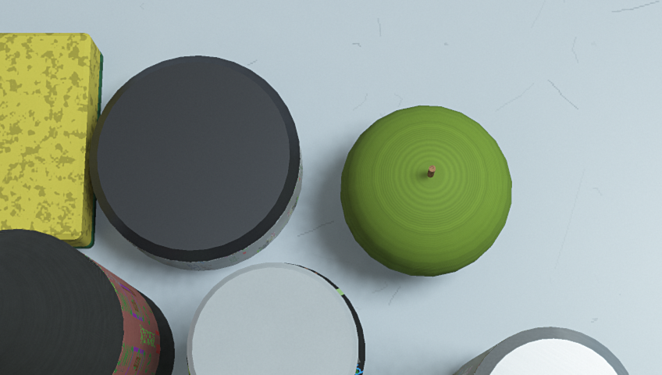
> Guess how far the can seen at 197,162 is from the lens.
Around 48.4 centimetres.
> From the camera, how far is the spot at 87,176?
Around 49.9 centimetres.
> Find the depth of the spot at 80,122.
Around 49.5 centimetres.
> Camera-to-spot at 479,311 range?
Around 50.5 centimetres.
> If you stretched a string from the can seen at 197,162 straight to the spot at 381,261, how long would it be?
Around 8.3 centimetres.
> Depth to the spot at 381,261, please.
Around 47.6 centimetres.
> Estimate depth: the spot at 301,230.
Around 51.3 centimetres.
> Can you tell how far the spot at 191,167 is from the camera?
Around 48.4 centimetres.
